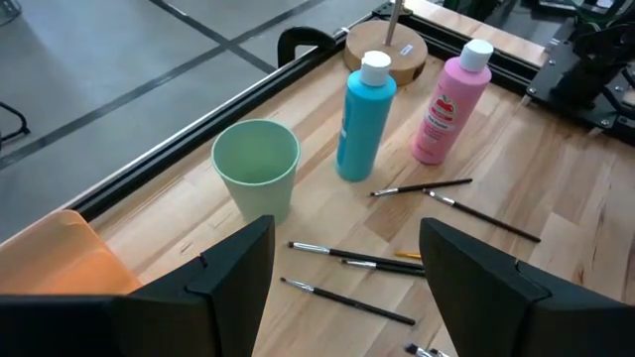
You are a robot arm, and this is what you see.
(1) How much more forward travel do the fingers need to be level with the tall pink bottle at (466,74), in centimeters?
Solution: about 25.6 centimeters
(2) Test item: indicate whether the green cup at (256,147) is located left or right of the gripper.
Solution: left
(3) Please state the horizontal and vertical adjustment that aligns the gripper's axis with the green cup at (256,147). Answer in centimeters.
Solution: 7.8 centimeters left, then 2.8 centimeters down
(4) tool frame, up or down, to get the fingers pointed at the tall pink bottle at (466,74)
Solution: up
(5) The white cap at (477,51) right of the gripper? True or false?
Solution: true
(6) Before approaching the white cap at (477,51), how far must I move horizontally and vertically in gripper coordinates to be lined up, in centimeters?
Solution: 14.7 centimeters right, then 6.9 centimeters up
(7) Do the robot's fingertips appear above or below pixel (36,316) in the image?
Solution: above
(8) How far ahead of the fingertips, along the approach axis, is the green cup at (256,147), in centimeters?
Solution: about 23.8 centimeters
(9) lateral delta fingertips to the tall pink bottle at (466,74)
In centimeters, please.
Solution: 14.3 centimeters right
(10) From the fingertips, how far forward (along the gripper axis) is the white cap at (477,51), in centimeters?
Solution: about 24.8 centimeters
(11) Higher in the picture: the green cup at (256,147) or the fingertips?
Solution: the green cup at (256,147)
